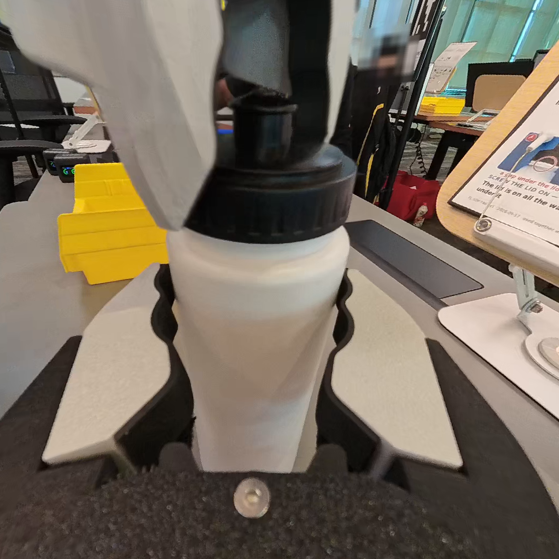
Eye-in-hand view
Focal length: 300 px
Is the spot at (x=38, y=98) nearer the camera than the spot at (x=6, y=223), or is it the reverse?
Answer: spot at (x=6, y=223)
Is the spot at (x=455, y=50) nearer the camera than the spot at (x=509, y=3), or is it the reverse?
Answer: spot at (x=455, y=50)
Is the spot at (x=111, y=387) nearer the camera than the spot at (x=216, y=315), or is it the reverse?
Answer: spot at (x=111, y=387)
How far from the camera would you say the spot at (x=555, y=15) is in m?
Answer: 5.5
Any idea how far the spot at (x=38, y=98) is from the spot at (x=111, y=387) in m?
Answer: 3.0
